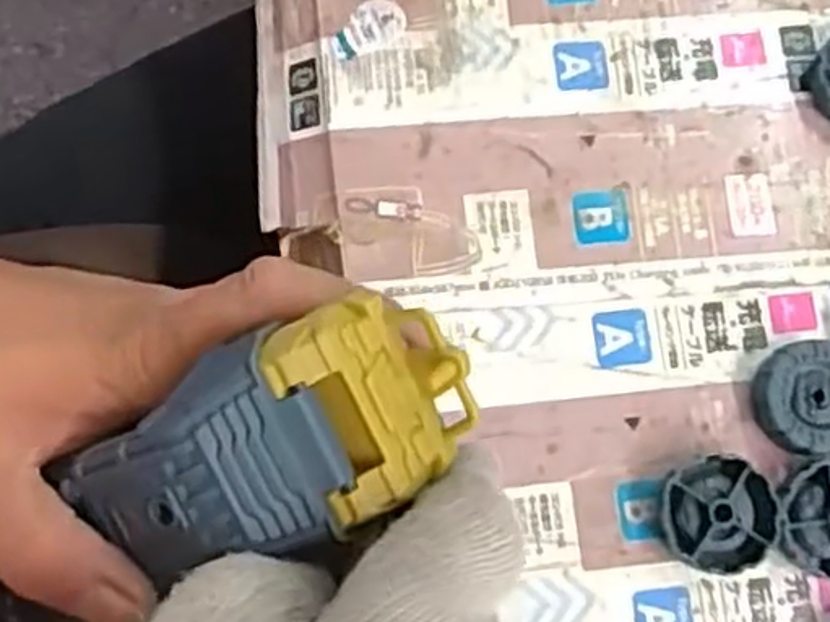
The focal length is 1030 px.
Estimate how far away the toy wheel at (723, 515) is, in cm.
34.9
